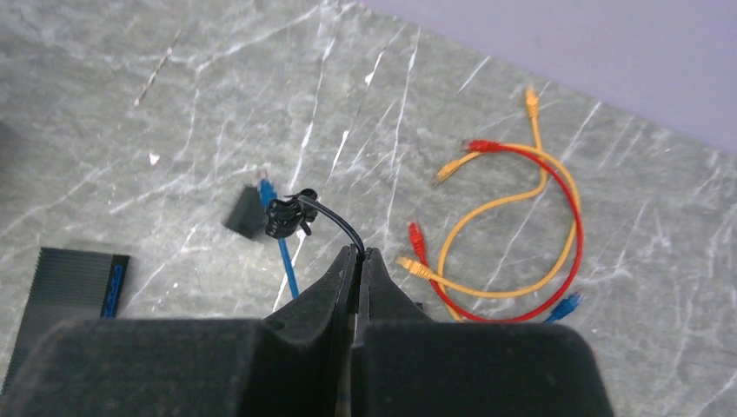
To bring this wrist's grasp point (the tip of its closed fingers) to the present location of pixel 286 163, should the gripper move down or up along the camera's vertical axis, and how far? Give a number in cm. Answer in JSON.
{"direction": "up", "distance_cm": 6.6}

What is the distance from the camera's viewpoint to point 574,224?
427mm

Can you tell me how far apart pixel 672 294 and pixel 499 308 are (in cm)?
21.0

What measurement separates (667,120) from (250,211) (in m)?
0.51

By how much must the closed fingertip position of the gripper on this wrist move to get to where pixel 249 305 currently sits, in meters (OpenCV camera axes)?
(-0.122, 0.081, 0.232)

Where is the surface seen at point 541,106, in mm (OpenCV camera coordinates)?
(203, -122, 458)

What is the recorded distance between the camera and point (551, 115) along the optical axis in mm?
457

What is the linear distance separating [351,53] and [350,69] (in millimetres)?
21

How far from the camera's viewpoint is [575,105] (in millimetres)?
463

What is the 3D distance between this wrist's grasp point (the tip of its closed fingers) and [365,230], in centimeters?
25.9

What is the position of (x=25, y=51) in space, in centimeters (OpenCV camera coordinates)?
(-38.1, -16.9, 40.7)

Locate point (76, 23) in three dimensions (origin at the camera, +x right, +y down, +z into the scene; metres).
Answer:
(-0.335, -0.205, 0.419)

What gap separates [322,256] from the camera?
39.8cm

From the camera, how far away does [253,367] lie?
0.110 feet

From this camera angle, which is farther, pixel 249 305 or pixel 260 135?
pixel 260 135

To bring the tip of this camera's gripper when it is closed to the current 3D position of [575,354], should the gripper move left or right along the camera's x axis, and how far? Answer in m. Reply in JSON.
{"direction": "right", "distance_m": 0.023}

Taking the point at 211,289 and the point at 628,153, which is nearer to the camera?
the point at 211,289

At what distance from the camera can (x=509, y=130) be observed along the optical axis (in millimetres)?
447

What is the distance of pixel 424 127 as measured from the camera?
43.7 cm

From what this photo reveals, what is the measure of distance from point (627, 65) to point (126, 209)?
0.55 m

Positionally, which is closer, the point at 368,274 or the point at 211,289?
the point at 368,274

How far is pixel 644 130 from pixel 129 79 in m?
0.61

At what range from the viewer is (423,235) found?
41.3 cm

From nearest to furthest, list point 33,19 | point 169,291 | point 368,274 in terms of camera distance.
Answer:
point 368,274 → point 169,291 → point 33,19

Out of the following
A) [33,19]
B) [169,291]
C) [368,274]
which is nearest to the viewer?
[368,274]

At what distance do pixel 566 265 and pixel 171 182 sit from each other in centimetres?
44.1

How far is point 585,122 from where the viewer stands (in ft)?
1.51
